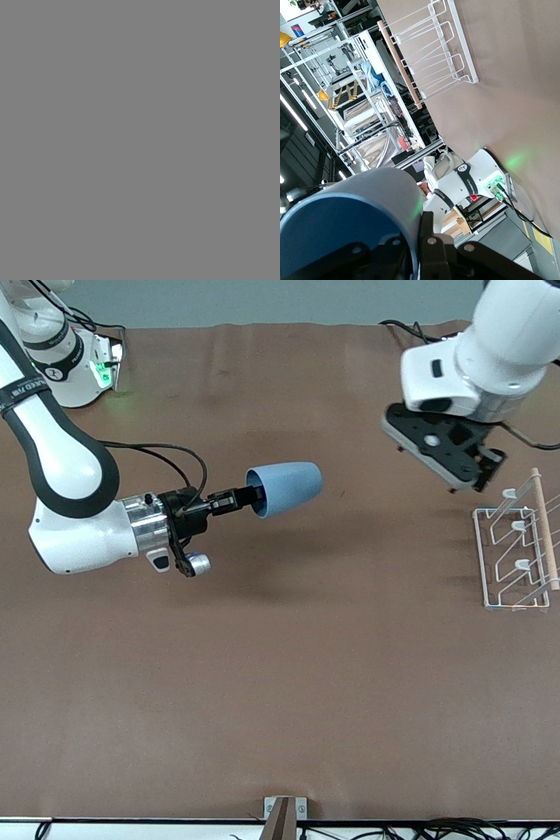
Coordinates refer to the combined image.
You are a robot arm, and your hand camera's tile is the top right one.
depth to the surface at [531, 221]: 33.6 in
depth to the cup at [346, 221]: 7.2 in
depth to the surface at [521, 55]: 17.2 in
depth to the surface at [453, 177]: 34.6 in
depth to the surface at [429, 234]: 4.9 in
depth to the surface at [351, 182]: 5.5 in
